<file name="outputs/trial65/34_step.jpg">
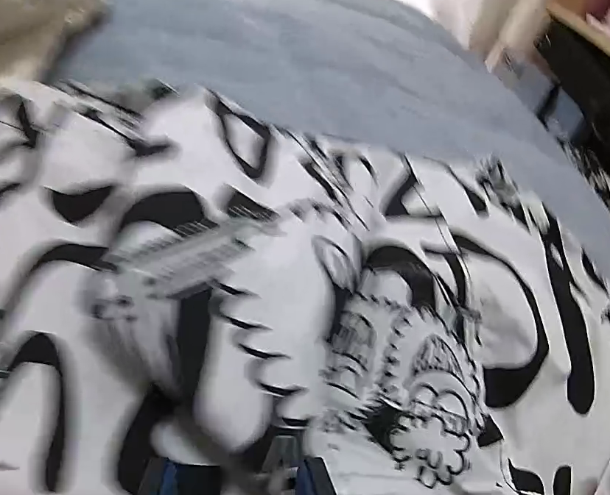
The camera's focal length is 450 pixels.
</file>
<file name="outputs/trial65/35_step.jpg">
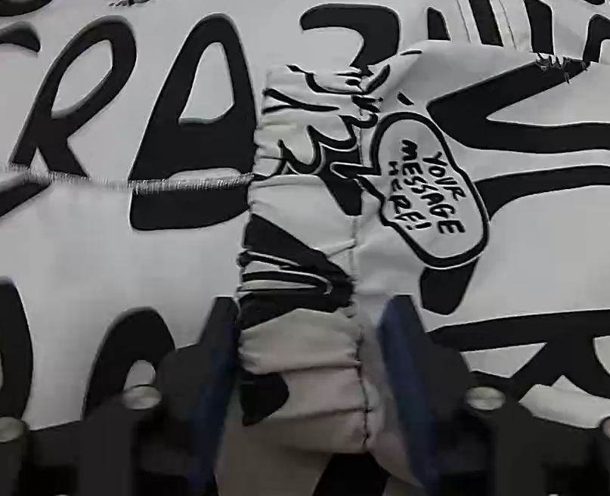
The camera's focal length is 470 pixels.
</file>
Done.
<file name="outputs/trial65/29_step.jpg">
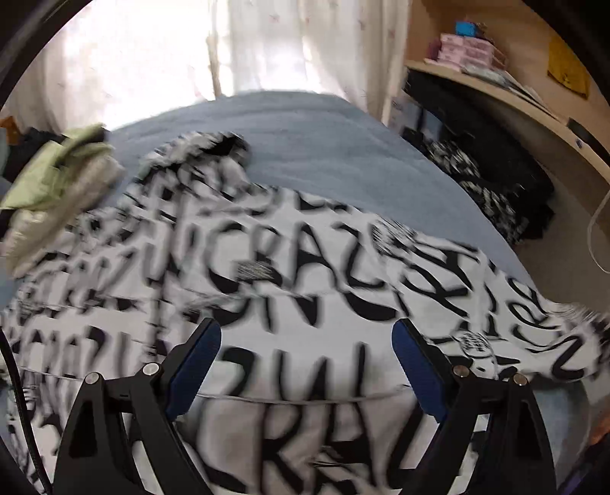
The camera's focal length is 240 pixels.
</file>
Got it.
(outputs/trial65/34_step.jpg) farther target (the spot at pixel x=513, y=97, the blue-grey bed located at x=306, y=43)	the spot at pixel x=513, y=97
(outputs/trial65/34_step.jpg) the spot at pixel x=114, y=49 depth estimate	0.32 metres
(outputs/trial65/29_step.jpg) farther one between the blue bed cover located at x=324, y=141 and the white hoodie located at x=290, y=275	the blue bed cover
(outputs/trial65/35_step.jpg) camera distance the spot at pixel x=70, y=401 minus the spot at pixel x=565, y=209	-0.03 metres
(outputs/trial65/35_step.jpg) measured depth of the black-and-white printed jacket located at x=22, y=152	0.14 metres
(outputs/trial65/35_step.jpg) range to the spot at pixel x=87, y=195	0.14 metres
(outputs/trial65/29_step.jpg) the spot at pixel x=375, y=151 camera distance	0.44 metres
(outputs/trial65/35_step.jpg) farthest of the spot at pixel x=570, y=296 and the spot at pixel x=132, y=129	the spot at pixel x=132, y=129
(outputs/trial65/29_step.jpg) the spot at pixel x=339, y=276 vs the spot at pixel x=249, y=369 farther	the spot at pixel x=339, y=276
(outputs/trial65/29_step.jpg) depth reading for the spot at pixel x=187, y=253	0.25 metres
